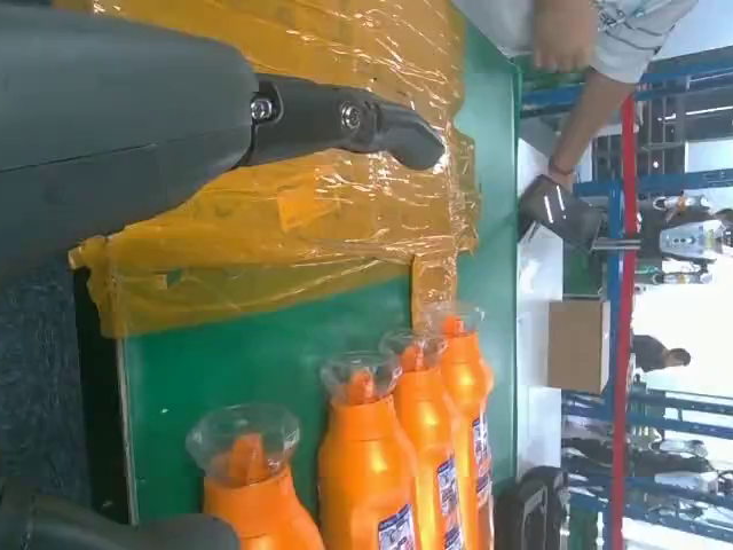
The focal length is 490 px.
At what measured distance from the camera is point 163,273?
0.26 metres

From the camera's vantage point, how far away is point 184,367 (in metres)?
0.27

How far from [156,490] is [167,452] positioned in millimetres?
21

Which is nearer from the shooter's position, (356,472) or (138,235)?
(138,235)

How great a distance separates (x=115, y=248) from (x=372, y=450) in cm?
22.7

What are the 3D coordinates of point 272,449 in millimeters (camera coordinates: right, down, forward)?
(-52, 96, 265)

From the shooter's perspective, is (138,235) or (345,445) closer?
(138,235)

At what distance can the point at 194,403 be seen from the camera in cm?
27.8

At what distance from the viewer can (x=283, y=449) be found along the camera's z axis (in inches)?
10.67

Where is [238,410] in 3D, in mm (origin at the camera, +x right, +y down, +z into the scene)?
(-77, 81, 287)

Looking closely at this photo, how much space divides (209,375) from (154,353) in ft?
0.14

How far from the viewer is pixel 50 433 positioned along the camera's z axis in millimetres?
1008

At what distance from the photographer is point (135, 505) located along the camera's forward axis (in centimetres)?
24.7

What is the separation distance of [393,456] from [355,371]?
69mm

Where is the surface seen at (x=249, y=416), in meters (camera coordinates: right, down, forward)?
(-0.069, 0.084, 0.284)

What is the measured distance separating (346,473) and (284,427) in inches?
3.97

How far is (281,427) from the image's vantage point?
10.74 inches

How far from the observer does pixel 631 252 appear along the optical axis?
2.26 m

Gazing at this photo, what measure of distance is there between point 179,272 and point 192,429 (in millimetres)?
90

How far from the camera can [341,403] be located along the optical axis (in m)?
0.36
